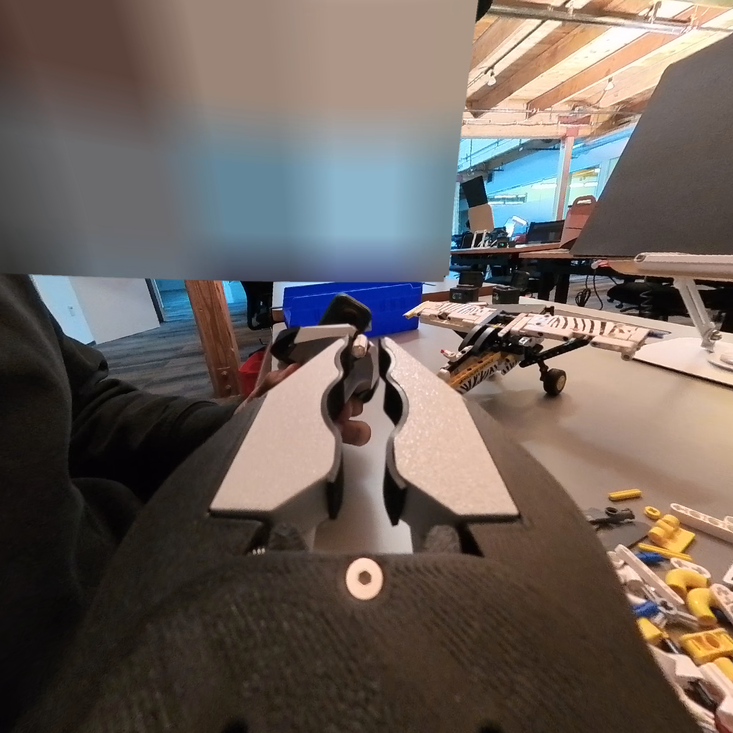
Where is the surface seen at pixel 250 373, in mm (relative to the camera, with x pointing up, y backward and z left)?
(-37, -1700, 643)

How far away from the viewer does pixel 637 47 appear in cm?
437.3

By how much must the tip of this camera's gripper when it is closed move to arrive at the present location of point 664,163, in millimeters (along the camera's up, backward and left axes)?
(267, -273, -413)

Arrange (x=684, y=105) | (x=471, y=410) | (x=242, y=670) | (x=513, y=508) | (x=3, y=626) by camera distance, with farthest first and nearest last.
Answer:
(x=684, y=105), (x=3, y=626), (x=471, y=410), (x=513, y=508), (x=242, y=670)

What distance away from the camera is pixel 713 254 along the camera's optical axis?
1.144ft

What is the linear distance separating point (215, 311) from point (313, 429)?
81.14 inches

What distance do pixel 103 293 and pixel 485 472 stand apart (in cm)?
518.5

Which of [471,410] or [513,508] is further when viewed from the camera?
[471,410]

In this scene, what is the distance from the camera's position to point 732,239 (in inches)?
13.23

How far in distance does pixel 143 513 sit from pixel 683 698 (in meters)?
0.208

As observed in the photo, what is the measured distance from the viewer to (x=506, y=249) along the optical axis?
2440 mm

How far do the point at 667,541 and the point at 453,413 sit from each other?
20.7 centimetres

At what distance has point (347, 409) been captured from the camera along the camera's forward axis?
0.788 feet

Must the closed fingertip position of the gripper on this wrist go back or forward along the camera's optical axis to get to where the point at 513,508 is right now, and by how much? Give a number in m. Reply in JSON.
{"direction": "back", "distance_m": 0.088}

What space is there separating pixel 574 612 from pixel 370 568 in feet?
0.109

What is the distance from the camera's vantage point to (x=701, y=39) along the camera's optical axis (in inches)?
156.92

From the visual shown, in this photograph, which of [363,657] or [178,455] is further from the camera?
[178,455]

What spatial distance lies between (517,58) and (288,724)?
7094mm

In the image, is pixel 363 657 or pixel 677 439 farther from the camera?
pixel 677 439

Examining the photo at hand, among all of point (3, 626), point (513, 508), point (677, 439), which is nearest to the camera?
point (513, 508)

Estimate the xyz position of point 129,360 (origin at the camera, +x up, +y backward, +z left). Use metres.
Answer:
(0.055, -3.059, 2.353)

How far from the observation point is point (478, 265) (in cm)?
320.9

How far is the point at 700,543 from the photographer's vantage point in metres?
0.186

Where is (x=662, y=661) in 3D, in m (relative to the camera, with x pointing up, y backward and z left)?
(-0.122, -0.127, -0.123)

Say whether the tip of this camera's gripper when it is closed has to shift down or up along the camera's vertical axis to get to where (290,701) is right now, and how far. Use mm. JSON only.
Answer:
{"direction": "down", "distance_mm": 56}

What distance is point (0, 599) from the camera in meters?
0.149

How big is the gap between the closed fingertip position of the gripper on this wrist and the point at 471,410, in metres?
0.075
